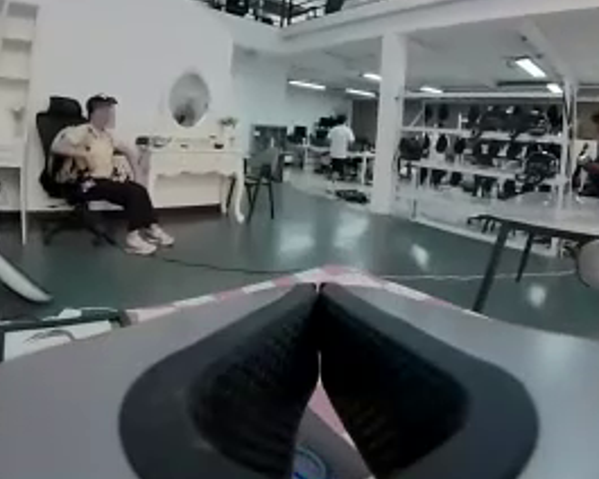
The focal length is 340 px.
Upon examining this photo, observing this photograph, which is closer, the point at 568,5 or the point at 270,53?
the point at 568,5

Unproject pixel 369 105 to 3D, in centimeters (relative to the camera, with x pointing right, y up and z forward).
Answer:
(146.1, 270.5, 656.9)

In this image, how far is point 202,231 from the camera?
10.167ft

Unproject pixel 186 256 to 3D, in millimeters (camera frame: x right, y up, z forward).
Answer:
(-816, -145, 2528)

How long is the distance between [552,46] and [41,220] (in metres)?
6.002

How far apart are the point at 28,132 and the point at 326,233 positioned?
2777 millimetres

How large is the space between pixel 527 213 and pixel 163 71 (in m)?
3.093

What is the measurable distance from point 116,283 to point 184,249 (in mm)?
711

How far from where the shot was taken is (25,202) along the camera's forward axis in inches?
93.33

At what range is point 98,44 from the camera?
7.751ft

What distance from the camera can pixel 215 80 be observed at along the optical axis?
3176 mm

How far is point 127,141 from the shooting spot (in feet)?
9.286

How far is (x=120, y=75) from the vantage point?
2.591 metres

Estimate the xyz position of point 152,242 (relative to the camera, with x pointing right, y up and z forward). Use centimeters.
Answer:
(-110.6, -6.5, 257.9)

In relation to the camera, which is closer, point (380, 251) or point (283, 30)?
point (380, 251)

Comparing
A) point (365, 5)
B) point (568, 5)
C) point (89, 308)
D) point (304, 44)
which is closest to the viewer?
point (89, 308)

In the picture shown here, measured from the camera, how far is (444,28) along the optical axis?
304.4 cm

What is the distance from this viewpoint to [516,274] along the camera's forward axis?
2606mm

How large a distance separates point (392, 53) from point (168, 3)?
2552 millimetres

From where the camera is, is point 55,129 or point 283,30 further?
point 283,30

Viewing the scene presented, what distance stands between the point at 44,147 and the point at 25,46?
85.0 cm

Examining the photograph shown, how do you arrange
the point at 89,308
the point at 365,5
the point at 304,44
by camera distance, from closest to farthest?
the point at 89,308, the point at 365,5, the point at 304,44

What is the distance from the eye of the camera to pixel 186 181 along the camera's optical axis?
331.5cm
